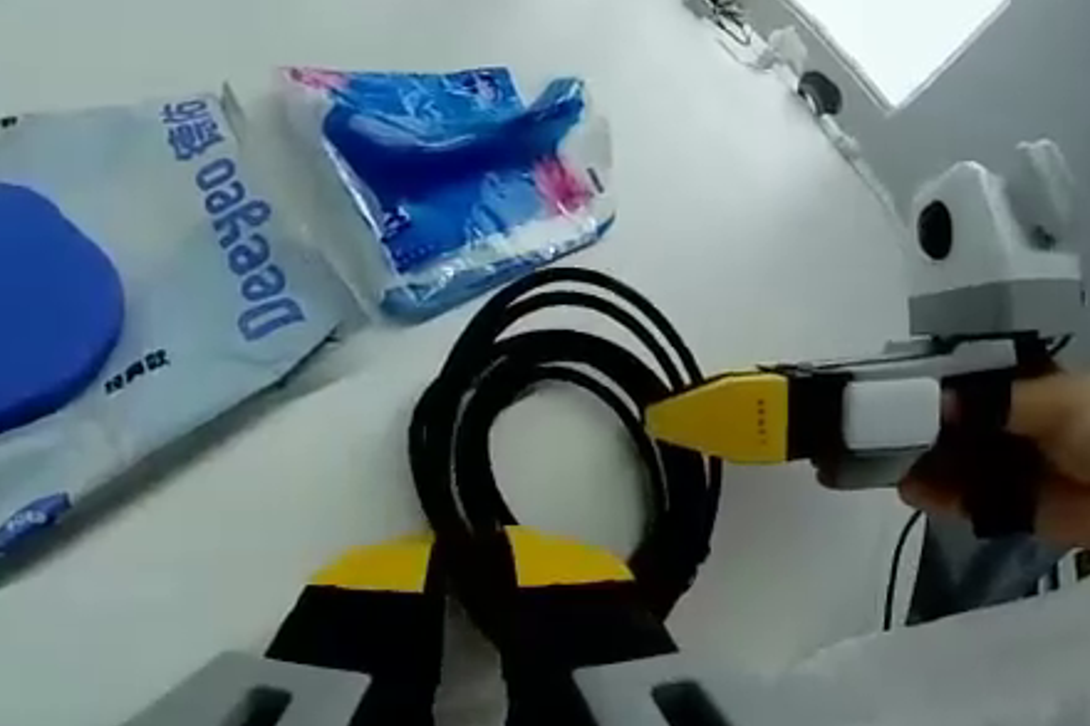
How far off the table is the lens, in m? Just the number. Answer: 0.131
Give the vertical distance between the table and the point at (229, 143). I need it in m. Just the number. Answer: 0.020
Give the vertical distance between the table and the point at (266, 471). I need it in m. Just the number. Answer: 0.000
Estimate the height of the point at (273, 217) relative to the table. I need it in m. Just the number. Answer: 0.020
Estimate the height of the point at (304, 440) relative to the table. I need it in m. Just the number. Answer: 0.000
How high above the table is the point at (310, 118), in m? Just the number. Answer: 0.031
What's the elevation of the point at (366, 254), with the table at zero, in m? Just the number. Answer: 0.017
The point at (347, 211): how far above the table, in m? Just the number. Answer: 0.025
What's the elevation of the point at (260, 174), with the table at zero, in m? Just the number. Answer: 0.021
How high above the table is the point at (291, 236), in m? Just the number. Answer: 0.020
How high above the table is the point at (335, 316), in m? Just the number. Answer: 0.018
